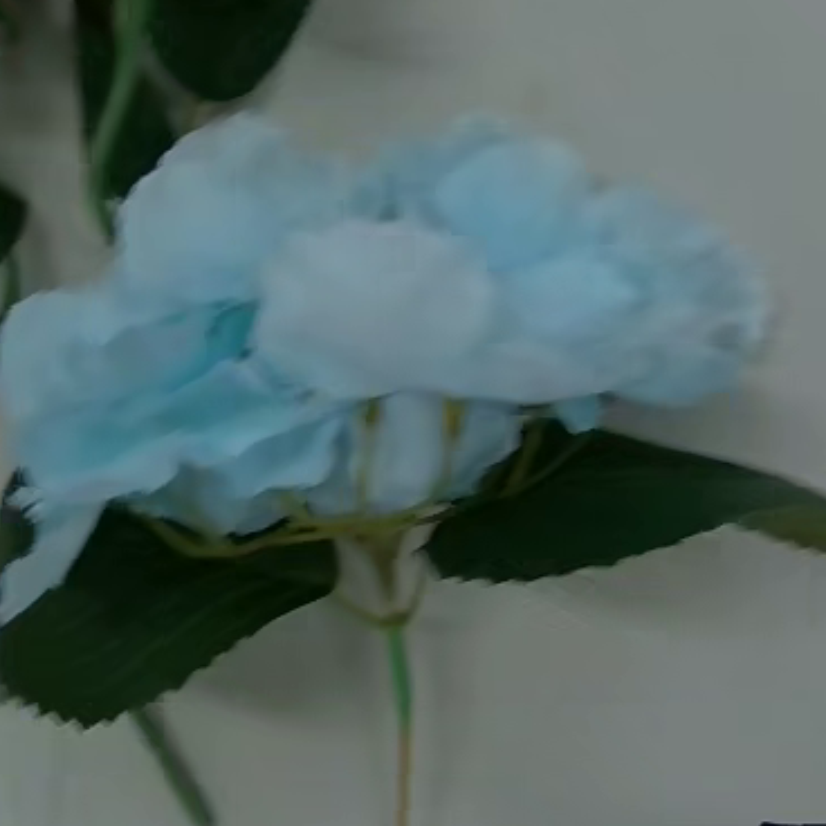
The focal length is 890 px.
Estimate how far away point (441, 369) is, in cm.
13.6
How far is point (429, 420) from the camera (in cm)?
15.3
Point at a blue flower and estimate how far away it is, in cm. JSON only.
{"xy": [248, 328], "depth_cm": 15.9}
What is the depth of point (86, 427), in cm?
16.5
